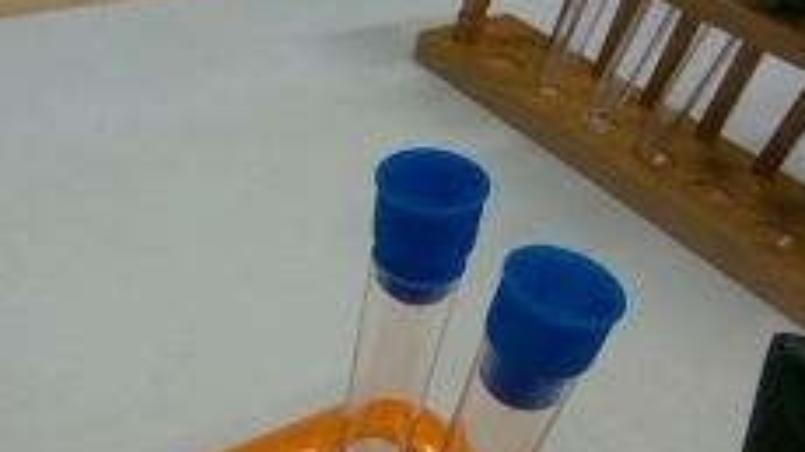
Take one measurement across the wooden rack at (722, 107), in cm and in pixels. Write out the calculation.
True size ≈ 8.6 cm
Opposite edges: (669, 230), (767, 5)
Apparent size = √((767 - 669)² + (230 - 5)²) = 245 px
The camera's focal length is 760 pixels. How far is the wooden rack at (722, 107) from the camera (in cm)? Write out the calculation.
Distance = focal length · true size / apparent size = 760 · 8.6 / 245 = 26.7 cm
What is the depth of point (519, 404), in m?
0.11
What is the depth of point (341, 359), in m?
0.24
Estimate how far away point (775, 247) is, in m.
0.29
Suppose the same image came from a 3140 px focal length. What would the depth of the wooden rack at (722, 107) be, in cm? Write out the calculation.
Distance = focal length · true size / apparent size = 3140 · 8.6 / 245 = 110.2 cm
